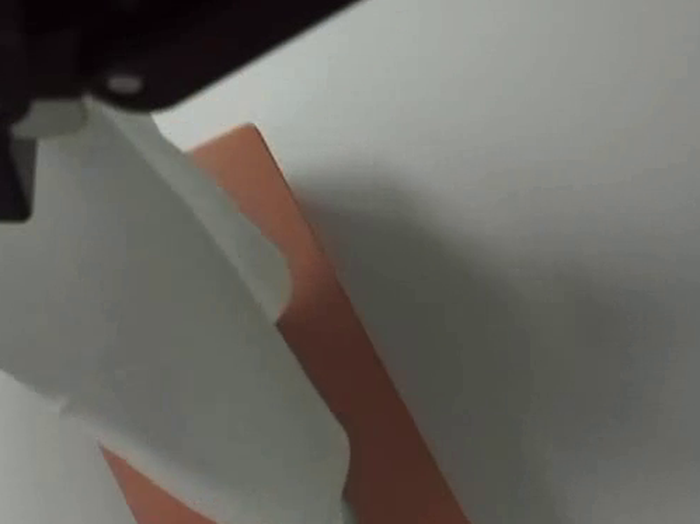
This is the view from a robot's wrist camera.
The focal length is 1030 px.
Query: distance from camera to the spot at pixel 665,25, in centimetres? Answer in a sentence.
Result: Along the camera's viewing axis, the spot at pixel 665,25 is 62.0 centimetres out.
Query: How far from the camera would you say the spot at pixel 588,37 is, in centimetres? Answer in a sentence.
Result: Judging by eye, the spot at pixel 588,37 is 60.8 centimetres from the camera.
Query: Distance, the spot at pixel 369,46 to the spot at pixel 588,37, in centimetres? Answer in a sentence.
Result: distance from the spot at pixel 369,46 to the spot at pixel 588,37 is roughly 12.4 centimetres
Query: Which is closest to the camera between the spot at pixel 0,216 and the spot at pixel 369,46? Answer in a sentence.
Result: Of the spot at pixel 369,46 and the spot at pixel 0,216, the one nearer the lens is the spot at pixel 0,216.
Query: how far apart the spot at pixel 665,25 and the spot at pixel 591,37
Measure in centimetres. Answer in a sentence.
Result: The segment joining the spot at pixel 665,25 and the spot at pixel 591,37 has a length of 4.4 centimetres.
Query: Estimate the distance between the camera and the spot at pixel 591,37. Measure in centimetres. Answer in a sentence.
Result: The camera is separated from the spot at pixel 591,37 by 60.8 centimetres.
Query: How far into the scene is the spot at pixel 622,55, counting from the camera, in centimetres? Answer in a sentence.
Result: The spot at pixel 622,55 lies at roughly 61.0 centimetres from the camera.
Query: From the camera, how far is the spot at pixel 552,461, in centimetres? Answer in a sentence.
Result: In this image, the depth of the spot at pixel 552,461 is roughly 56.2 centimetres.
